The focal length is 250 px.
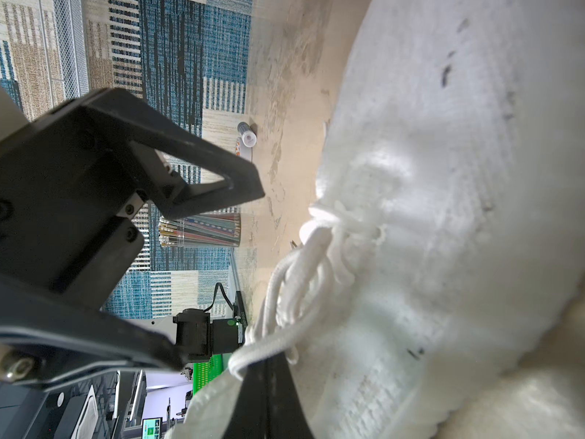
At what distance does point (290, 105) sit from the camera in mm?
278

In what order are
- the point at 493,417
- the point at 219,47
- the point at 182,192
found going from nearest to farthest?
the point at 493,417 → the point at 182,192 → the point at 219,47

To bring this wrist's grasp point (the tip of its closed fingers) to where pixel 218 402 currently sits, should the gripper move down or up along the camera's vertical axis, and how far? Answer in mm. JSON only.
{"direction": "down", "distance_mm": 33}

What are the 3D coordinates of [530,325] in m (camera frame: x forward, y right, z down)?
(0.074, 0.063, 0.027)

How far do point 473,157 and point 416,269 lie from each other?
3.3 centimetres

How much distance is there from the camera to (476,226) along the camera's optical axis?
0.226ft

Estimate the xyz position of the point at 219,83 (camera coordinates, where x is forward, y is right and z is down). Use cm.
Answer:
(61.5, -18.9, -32.8)

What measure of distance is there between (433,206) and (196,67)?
0.679 meters

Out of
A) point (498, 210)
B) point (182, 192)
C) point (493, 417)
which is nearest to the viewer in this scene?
point (498, 210)

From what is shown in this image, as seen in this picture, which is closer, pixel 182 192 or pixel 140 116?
pixel 140 116

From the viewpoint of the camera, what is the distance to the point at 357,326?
0.316 feet

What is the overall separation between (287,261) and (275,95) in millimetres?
300

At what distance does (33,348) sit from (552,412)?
0.163 m

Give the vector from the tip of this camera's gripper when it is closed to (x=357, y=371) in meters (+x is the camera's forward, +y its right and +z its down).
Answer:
(0.004, 0.035, 0.005)

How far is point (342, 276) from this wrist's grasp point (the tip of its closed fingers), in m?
0.041

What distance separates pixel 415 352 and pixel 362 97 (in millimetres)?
89

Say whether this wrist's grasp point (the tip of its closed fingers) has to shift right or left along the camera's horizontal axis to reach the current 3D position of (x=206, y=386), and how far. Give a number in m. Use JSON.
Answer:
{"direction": "left", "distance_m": 0.034}

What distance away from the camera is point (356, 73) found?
106 millimetres

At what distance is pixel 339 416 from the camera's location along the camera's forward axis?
10.4 centimetres

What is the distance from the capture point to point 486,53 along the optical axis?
0.065m

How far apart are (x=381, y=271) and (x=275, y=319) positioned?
0.136 feet

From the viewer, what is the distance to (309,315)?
0.093m

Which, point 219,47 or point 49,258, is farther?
point 219,47

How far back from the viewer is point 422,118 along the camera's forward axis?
8.0 centimetres

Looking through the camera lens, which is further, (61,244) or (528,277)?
(61,244)

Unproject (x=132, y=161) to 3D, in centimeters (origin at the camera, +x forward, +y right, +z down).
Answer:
(11.0, -7.6, -2.6)

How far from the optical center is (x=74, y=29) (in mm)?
476
